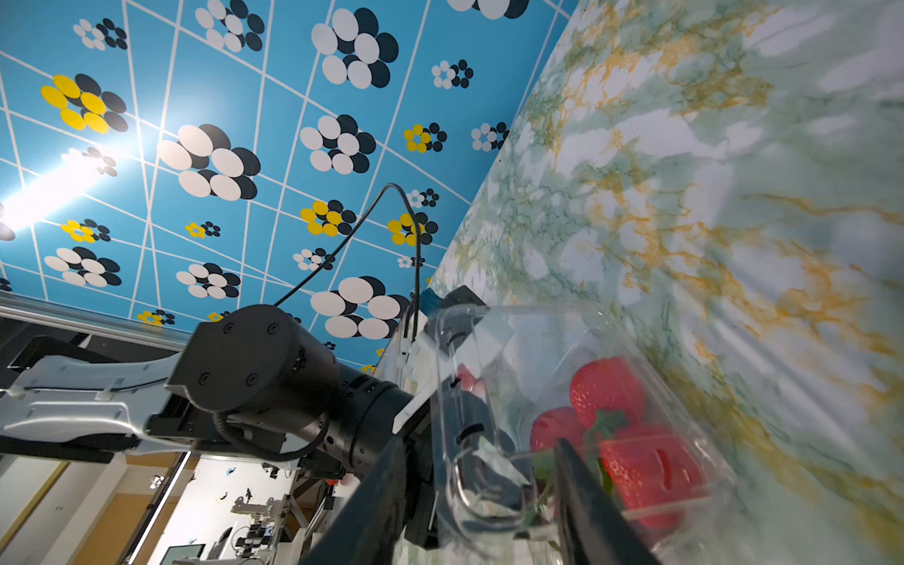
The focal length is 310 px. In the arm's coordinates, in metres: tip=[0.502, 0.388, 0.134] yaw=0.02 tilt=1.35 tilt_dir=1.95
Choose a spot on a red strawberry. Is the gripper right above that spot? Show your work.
Red strawberry: at (673, 481)
Going straight down, the gripper lands at: (648, 487)
Offset right in the picture ≈ 0.008 m
Offset up in the picture ≈ 0.001 m
Picture right, in the arm's axes = (cos(yaw), sin(yaw)) = (cos(0.02), sin(0.02)) = (1.000, 0.020)
Picture up, in the arm's axes = (-sin(yaw), cos(yaw)) = (-0.020, 1.000)
Move = offset right × picture right + offset up × picture up = 0.008 × (1.000, 0.020) + 0.001 × (-0.020, 1.000) = (0.008, 0.001) m
Goal = tip + move = (0.502, 0.388) + (0.008, 0.001) = (0.510, 0.389) m
Length of the move = √(0.008² + 0.001²) = 0.008 m
Lined up (within 0.02 m)? 0.008 < 0.02, so yes
